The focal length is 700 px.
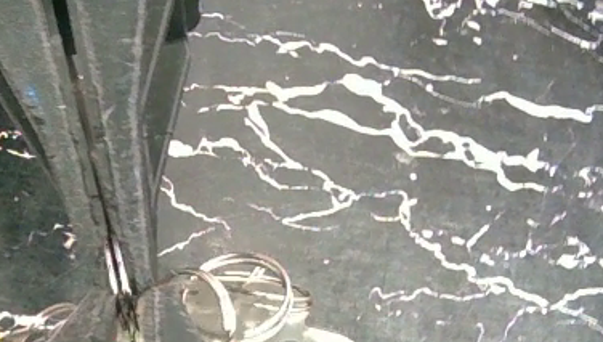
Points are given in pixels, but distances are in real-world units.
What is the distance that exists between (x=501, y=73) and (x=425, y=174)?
3.61 inches

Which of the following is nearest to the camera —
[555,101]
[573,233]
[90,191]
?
[90,191]

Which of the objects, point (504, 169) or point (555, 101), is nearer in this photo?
point (504, 169)

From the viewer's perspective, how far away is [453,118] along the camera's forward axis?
38.9cm

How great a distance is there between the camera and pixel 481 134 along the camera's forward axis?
0.39 metres

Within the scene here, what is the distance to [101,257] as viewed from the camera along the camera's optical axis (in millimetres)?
145

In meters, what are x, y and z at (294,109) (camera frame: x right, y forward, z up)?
(-0.005, 0.361, 0.030)

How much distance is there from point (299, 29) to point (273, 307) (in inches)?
6.58

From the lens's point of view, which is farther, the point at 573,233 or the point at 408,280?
the point at 573,233

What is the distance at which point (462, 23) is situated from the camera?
0.43m

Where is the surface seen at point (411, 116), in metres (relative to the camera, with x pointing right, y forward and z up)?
(0.054, 0.380, 0.028)

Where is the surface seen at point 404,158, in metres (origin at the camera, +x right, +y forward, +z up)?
(0.049, 0.364, 0.006)

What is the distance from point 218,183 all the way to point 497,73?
182 mm

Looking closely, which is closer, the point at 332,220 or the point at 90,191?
the point at 90,191

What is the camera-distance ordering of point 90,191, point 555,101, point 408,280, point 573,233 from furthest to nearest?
point 555,101, point 573,233, point 408,280, point 90,191

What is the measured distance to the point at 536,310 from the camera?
13.24 inches

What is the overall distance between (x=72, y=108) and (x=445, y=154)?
0.26m

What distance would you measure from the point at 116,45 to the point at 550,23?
371 millimetres

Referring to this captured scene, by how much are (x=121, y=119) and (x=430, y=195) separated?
0.783 ft

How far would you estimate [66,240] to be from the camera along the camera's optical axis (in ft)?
0.94

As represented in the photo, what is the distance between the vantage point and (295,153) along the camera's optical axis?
346 millimetres

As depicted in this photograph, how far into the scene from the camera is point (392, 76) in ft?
1.29

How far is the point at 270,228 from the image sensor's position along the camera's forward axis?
319 mm
